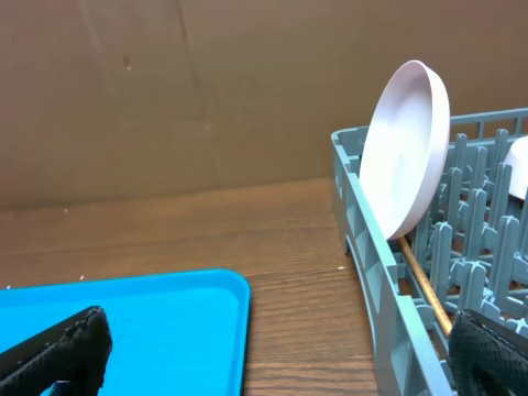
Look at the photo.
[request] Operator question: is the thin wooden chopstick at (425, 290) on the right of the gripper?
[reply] yes
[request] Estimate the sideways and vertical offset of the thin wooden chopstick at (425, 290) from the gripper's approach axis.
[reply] 0.126 m right and 0.131 m down
